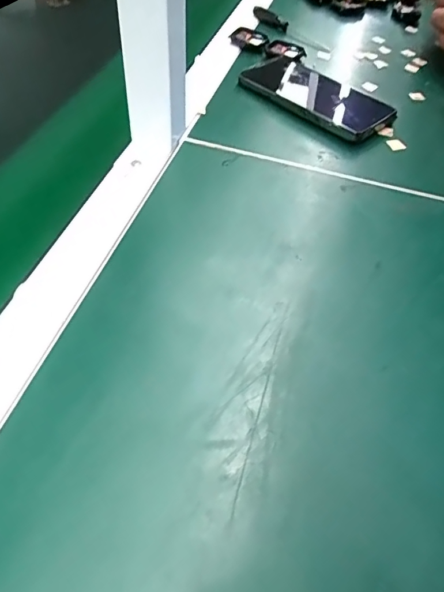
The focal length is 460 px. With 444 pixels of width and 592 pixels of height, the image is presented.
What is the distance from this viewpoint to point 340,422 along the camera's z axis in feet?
0.90

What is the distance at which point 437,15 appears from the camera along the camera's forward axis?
548mm

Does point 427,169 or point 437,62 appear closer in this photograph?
point 427,169

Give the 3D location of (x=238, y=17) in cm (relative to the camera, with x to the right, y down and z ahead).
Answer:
(2.3, -38.4, 62.9)

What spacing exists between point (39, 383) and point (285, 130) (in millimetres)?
347

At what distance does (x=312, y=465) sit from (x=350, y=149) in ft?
1.04

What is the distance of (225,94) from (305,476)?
41.0 centimetres

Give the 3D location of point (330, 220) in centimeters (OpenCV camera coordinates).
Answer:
(9.0, -6.3, 38.0)

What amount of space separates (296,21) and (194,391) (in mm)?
643

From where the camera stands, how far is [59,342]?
0.29 m

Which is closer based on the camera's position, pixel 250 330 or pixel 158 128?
pixel 250 330

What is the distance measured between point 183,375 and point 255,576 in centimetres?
11.3

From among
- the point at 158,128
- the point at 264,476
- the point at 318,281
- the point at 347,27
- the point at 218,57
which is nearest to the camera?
the point at 264,476

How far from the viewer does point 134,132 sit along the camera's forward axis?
0.41 metres

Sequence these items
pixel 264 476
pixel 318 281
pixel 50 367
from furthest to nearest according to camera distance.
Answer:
pixel 318 281
pixel 50 367
pixel 264 476

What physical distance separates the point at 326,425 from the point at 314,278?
111 mm

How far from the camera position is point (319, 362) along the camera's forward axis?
0.979ft

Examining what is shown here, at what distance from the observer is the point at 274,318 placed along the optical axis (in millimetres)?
312

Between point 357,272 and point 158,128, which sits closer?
point 357,272

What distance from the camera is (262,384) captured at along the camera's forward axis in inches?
11.01

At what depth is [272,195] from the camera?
0.40 meters

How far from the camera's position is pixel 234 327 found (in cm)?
30.5

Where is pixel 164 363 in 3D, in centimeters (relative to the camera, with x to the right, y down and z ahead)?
(-3.6, 4.3, 28.9)
